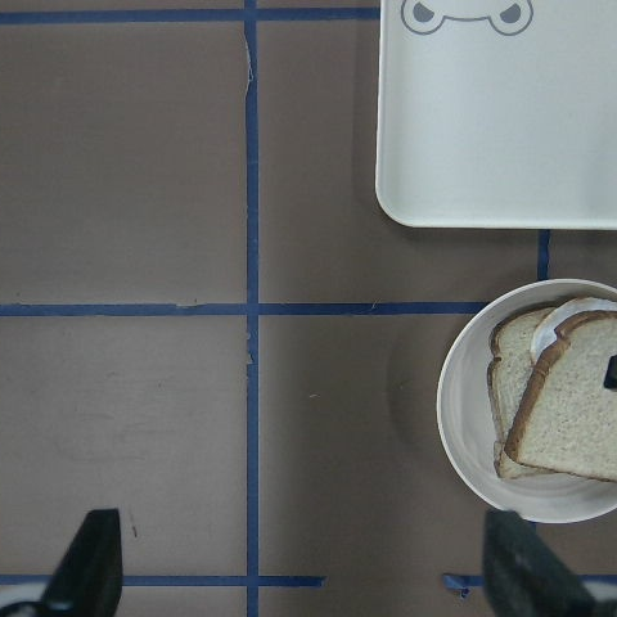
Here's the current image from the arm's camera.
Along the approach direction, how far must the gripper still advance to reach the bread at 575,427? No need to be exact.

305 millimetres

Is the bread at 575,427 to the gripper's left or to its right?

right

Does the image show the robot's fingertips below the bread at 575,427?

yes

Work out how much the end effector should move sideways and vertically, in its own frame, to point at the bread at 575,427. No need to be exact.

240 millimetres right, 69 millimetres down

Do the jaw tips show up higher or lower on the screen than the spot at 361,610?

higher

